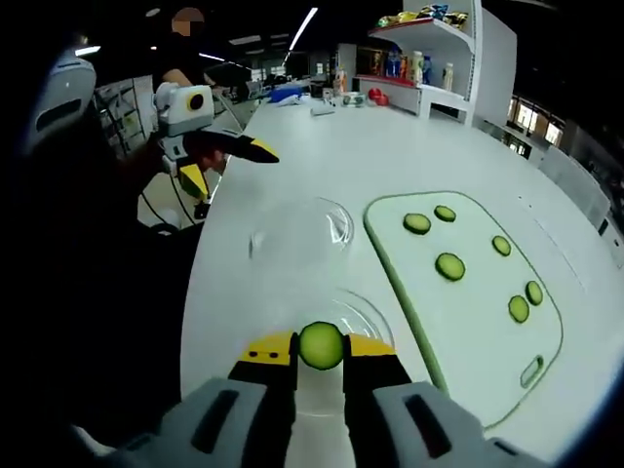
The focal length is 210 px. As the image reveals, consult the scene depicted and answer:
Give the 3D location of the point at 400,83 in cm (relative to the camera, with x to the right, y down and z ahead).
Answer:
(36.7, -72.2, 73.5)

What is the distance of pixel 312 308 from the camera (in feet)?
0.528

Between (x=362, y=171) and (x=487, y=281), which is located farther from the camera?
(x=362, y=171)

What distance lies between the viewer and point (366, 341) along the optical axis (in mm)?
97

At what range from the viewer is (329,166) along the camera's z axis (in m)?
0.342

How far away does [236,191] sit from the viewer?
11.61 inches

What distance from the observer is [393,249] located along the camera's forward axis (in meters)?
0.197

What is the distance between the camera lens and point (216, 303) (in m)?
0.162

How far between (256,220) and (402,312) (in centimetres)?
19.0

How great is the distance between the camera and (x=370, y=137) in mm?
464

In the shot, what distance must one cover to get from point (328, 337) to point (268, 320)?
0.216 feet

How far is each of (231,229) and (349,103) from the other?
2.958ft

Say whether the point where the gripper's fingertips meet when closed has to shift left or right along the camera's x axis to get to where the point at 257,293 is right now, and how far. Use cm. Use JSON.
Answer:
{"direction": "left", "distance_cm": 6.9}

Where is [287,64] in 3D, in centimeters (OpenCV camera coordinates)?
(-115.9, -544.6, 484.6)

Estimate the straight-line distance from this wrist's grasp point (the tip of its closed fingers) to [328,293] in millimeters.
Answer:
44

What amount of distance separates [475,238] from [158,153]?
0.417m

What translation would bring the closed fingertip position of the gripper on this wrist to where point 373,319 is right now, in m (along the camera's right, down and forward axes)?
(0.029, 0.013, 0.024)

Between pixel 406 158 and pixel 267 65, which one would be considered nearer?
pixel 406 158

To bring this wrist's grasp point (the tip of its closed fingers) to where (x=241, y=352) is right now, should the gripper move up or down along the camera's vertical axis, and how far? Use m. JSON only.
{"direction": "down", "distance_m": 0.036}

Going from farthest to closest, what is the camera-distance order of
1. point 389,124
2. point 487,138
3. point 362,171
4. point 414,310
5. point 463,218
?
point 487,138, point 389,124, point 362,171, point 463,218, point 414,310

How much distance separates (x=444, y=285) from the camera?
0.536 ft

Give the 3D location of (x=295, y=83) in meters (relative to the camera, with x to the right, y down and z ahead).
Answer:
(-0.192, -1.063, 1.150)

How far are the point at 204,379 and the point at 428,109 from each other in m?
1.088

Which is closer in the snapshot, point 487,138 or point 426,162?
point 426,162

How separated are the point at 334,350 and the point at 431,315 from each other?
3.66 inches

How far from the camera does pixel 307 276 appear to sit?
0.604 ft

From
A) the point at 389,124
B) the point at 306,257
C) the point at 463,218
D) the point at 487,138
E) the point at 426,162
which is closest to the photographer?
the point at 306,257
